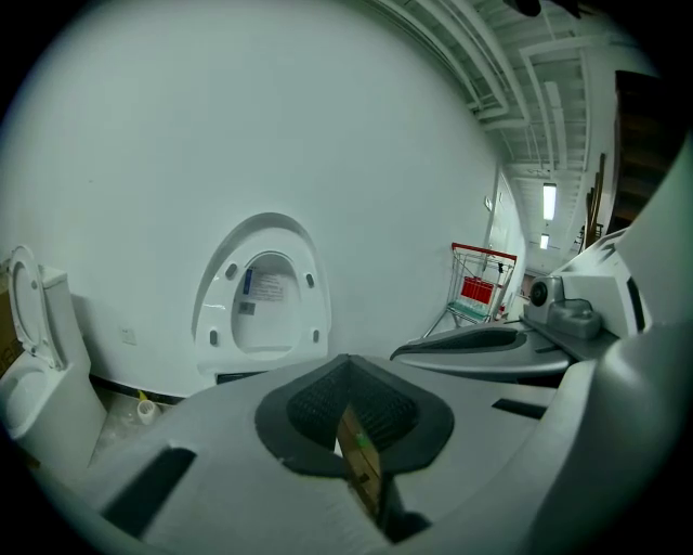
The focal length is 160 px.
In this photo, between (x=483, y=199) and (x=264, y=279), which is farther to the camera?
(x=483, y=199)

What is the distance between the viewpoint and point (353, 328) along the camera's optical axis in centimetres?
82.3

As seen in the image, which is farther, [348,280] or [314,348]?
[348,280]

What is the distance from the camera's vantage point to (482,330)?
0.359 ft

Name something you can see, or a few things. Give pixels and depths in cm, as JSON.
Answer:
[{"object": "red cart", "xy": [476, 287], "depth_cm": 102.5}]

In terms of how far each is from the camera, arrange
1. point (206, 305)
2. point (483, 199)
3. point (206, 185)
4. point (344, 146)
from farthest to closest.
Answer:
1. point (483, 199)
2. point (344, 146)
3. point (206, 185)
4. point (206, 305)

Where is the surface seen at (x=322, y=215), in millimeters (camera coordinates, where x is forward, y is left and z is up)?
(610, 100, 231)

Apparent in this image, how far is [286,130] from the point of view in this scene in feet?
1.534

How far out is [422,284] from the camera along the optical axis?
3.303 ft

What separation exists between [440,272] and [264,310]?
3.606 ft

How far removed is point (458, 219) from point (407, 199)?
1.923 ft

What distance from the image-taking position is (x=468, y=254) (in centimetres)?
112.4

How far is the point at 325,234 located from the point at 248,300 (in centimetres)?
36.8

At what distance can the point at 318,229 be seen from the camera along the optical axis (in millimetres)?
617

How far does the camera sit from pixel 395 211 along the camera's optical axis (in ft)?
2.538

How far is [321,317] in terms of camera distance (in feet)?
1.729

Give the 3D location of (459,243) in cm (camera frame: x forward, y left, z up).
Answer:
(114.0, -87.9, 24.8)

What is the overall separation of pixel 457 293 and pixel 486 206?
0.989 meters
